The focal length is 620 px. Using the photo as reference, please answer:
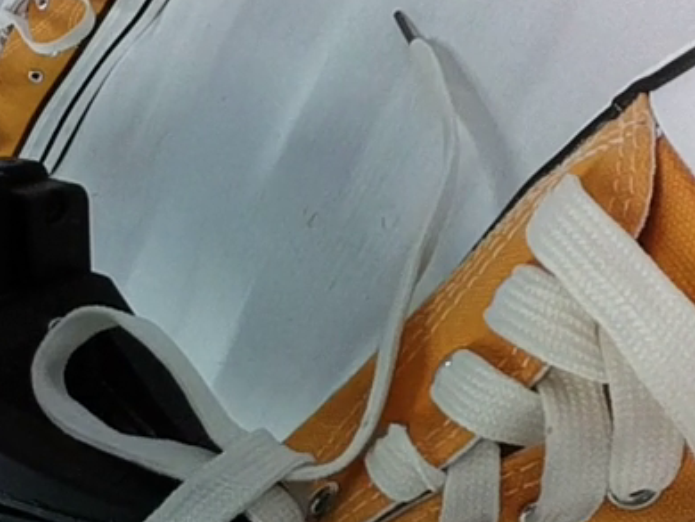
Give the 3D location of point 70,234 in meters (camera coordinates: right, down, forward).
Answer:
(-0.067, -0.007, 0.138)

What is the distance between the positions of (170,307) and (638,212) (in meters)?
0.203

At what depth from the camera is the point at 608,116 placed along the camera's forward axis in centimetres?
10.3

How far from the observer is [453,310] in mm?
113

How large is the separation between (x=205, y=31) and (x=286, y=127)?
0.281ft

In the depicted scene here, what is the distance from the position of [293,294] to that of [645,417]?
5.40 inches

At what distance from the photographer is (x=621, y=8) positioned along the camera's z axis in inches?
5.46

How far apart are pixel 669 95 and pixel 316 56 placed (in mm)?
144

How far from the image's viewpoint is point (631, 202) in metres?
0.087

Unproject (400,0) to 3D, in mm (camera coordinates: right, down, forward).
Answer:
(18, -85, 188)

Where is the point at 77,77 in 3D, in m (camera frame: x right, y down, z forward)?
(-0.151, -0.106, 0.315)

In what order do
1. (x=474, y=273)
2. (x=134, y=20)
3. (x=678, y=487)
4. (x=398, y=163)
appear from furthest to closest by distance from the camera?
(x=134, y=20), (x=398, y=163), (x=474, y=273), (x=678, y=487)

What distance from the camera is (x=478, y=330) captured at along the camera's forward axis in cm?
10.6

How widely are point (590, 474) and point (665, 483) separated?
0.012m

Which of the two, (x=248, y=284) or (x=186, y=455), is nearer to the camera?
(x=186, y=455)

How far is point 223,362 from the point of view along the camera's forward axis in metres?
0.221

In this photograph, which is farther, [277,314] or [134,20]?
[134,20]

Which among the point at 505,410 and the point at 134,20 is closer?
the point at 505,410

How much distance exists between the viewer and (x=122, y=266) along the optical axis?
28.2 centimetres

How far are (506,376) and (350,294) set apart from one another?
9.8 cm

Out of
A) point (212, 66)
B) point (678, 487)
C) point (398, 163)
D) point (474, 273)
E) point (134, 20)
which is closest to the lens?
point (678, 487)

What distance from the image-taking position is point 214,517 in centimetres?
8.9

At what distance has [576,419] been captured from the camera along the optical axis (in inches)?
3.42
